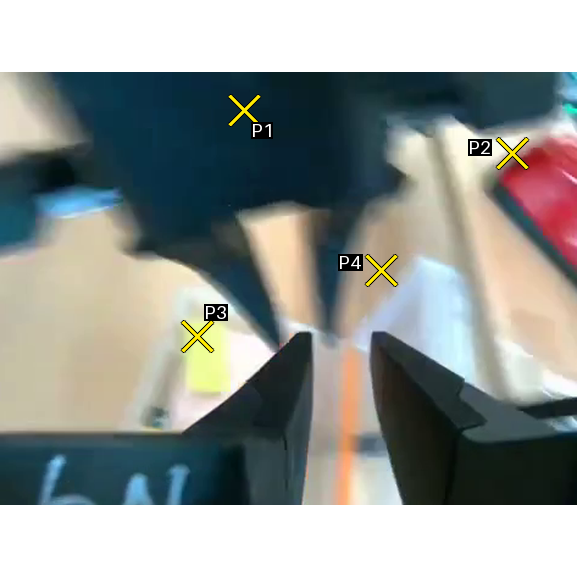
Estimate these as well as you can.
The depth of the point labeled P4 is 15 in.
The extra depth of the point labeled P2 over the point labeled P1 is 7 in.
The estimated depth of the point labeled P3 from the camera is 11 in.
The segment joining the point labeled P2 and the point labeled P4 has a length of 6 in.
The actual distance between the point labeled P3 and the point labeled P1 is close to 8 in.
